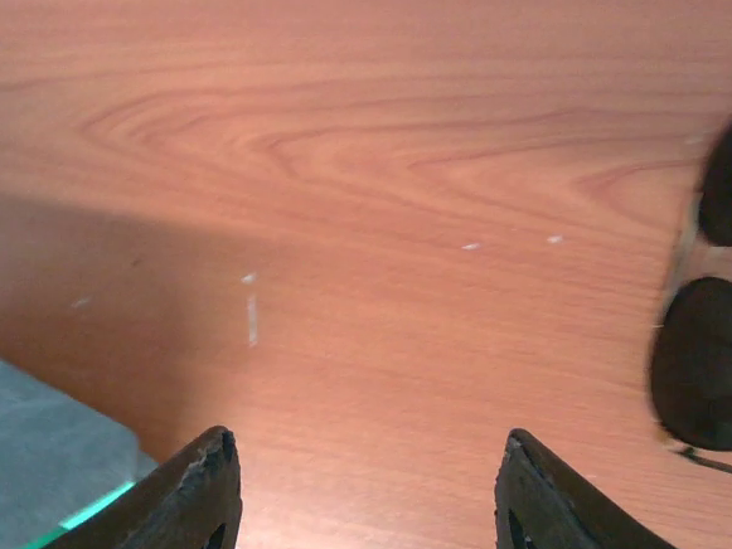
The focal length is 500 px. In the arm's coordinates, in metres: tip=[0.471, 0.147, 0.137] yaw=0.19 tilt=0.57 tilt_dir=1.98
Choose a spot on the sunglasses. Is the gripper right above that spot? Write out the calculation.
Sunglasses: at (711, 356)
Spot straight below the gripper: (409, 370)
Offset right in the image ~ 0.113 m
Offset up in the image ~ 0.008 m
Image right, in the arm's axes = (cos(yaw), sin(yaw)) = (cos(0.19), sin(0.19)) = (0.982, 0.189)
Image up, in the arm's axes = (-sin(yaw), cos(yaw)) = (-0.189, 0.982)
Move = offset right * image right + offset up * image up = 0.113 * (0.982, 0.189) + 0.008 * (-0.189, 0.982) = (0.109, 0.029) m
Goal = tip + move = (0.471, 0.147) + (0.109, 0.029) = (0.580, 0.176) m
Distance to move = sqrt(0.109**2 + 0.029**2) = 0.113 m
Lined up (within 0.02 m)? 0.113 >= 0.02, so no
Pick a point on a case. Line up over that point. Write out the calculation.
Case: at (27, 476)
Spot straight below the gripper: (409, 370)
Offset right in the image ~ -0.118 m
Offset up in the image ~ -0.025 m
Image right, in the arm's axes = (cos(yaw), sin(yaw)) = (cos(0.19), sin(0.19)) = (0.982, 0.189)
Image up, in the arm's axes = (-sin(yaw), cos(yaw)) = (-0.189, 0.982)
Move = offset right * image right + offset up * image up = -0.118 * (0.982, 0.189) + (-0.025) * (-0.189, 0.982) = (-0.111, -0.047) m
Goal = tip + move = (0.471, 0.147) + (-0.111, -0.047) = (0.360, 0.100) m
Distance to move = sqrt((-0.111)**2 + (-0.047)**2) = 0.121 m
Already lined up (within 0.02 m)? 0.121 >= 0.02, so no
